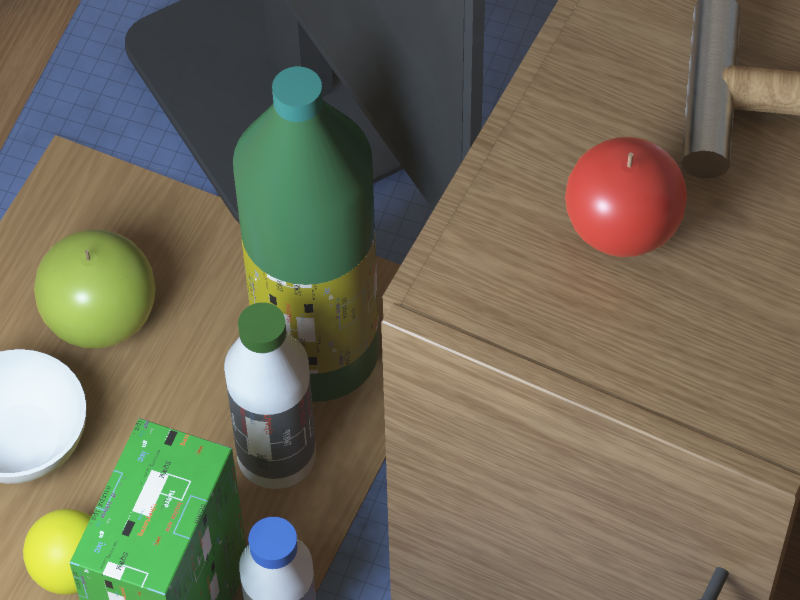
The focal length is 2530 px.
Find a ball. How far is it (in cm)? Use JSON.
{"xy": [54, 549], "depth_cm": 165.0}
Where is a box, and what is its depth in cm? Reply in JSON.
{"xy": [164, 523], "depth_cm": 153.5}
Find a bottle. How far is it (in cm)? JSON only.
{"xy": [312, 229], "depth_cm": 158.1}
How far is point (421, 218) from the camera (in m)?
1.851
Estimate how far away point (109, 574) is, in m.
1.518
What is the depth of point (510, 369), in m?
1.354
